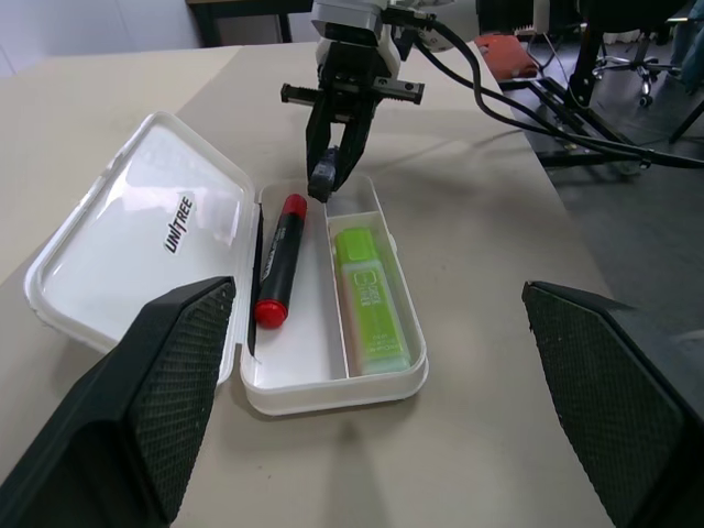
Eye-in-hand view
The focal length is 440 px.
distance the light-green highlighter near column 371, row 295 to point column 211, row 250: 9.4 cm
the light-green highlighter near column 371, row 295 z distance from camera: 23.1 cm
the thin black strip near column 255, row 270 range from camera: 26.3 cm
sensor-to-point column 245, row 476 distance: 17.7 cm
